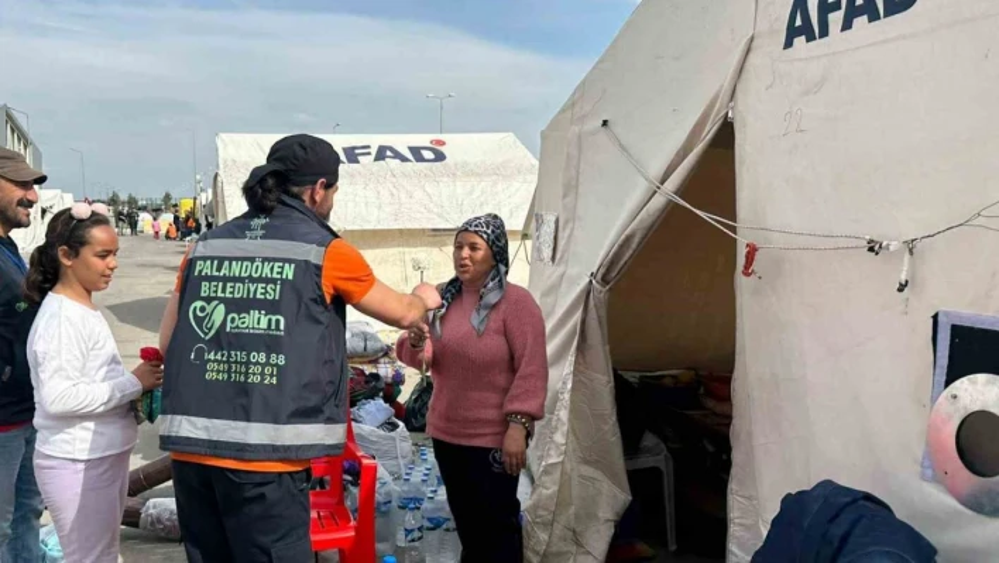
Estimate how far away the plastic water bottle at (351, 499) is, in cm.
427.7
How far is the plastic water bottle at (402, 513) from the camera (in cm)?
444.5
